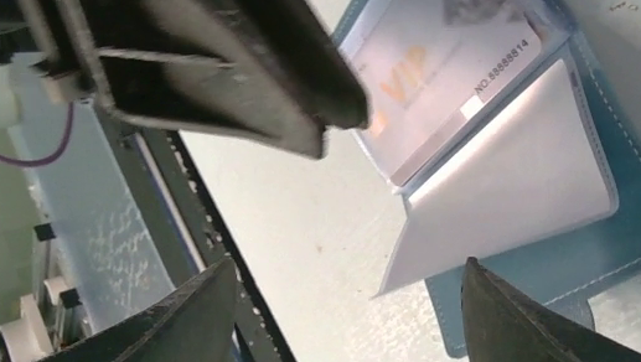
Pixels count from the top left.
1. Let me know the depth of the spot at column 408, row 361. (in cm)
26.5
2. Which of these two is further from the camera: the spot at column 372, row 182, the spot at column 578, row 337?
spot at column 372, row 182
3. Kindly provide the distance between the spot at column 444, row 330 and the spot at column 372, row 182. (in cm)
7.8
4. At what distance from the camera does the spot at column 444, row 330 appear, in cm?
24.1
